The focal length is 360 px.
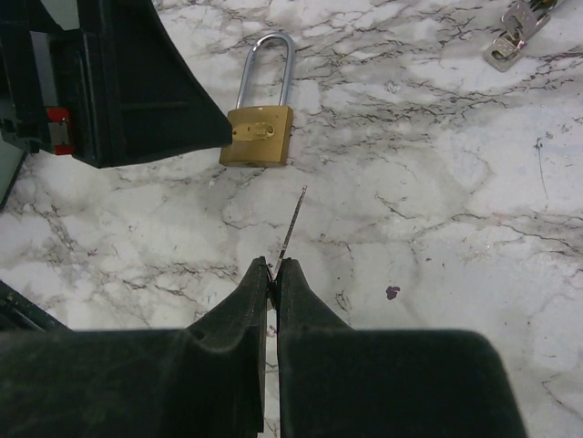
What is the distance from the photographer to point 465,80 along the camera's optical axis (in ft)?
0.755

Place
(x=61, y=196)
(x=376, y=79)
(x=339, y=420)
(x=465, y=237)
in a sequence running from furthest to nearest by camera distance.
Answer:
1. (x=61, y=196)
2. (x=376, y=79)
3. (x=465, y=237)
4. (x=339, y=420)

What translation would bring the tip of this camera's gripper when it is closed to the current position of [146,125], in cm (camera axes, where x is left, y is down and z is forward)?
(6.3, -6.4, 1.6)

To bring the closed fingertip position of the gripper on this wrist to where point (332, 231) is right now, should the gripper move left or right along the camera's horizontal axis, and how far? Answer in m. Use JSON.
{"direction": "right", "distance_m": 0.032}

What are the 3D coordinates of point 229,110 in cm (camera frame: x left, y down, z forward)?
(5.7, -9.6, 31.0)

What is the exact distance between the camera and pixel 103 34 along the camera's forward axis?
0.426 feet

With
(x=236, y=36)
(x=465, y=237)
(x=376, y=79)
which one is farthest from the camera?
(x=236, y=36)

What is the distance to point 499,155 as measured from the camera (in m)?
0.214

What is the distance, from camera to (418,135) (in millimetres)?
237

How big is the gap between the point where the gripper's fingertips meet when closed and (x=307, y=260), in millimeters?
106

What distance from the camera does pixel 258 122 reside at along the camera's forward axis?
274 millimetres

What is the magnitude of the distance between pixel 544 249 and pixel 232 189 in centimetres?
21.7

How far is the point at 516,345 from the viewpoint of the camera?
19.3cm

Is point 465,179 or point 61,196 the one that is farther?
point 61,196

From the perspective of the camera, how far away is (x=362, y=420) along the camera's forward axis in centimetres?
3.0

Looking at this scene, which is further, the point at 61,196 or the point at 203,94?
the point at 61,196

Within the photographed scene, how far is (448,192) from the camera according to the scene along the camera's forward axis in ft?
0.729

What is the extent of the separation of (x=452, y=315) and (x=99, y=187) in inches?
13.59

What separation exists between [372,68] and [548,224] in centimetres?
15.5

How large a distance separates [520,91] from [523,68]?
0.015m

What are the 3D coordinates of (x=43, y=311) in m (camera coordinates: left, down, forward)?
(0.264, 0.094, 0.370)

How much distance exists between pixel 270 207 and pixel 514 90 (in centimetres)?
17.8

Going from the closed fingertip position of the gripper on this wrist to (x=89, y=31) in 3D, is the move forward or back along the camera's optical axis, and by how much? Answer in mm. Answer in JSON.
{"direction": "back", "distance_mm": 21}

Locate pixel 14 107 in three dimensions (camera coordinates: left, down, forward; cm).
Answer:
(11.1, -4.5, 14.0)

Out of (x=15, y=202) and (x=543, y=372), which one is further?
(x=15, y=202)

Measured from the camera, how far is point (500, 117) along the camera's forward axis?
0.713ft

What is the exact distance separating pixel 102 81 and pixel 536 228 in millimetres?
227
